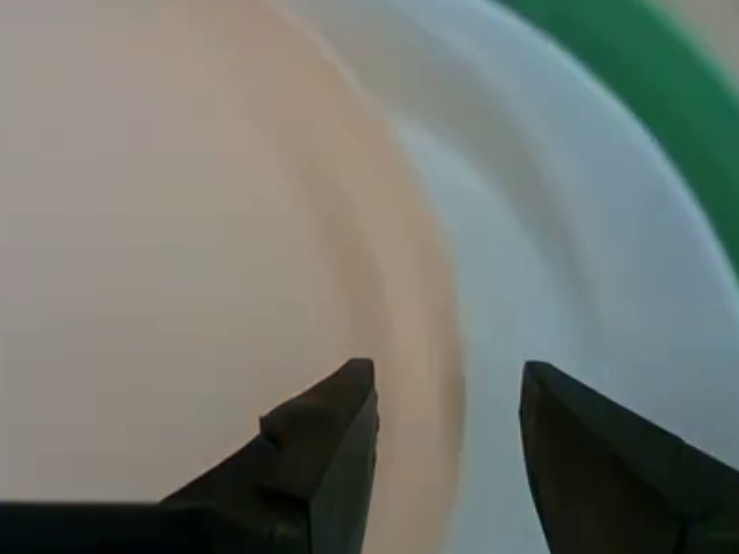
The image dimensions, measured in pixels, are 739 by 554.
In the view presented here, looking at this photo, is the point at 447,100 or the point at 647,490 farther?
the point at 447,100

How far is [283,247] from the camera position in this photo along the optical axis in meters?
0.142

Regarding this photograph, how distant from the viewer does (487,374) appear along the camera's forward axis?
0.139 metres

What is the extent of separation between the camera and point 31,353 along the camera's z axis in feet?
0.457

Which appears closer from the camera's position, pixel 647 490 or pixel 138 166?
pixel 647 490

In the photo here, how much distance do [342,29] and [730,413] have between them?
125 mm

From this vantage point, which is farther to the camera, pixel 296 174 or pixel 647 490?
pixel 296 174

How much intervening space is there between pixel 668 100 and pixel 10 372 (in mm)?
167

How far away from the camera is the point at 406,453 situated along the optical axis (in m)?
0.137

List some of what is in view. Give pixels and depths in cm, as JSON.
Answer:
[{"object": "white plate", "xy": [575, 317], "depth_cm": 14.0}]

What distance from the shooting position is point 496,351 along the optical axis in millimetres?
139

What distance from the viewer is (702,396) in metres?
0.134

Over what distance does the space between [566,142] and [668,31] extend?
4.2cm

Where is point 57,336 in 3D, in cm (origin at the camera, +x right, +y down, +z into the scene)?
(-7.2, 1.4, 14.0)

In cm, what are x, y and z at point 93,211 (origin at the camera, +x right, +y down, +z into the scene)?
(-6.4, -1.5, 14.2)

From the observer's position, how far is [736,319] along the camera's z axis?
0.136 meters

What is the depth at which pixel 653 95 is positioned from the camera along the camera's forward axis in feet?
0.480

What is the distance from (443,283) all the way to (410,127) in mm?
38
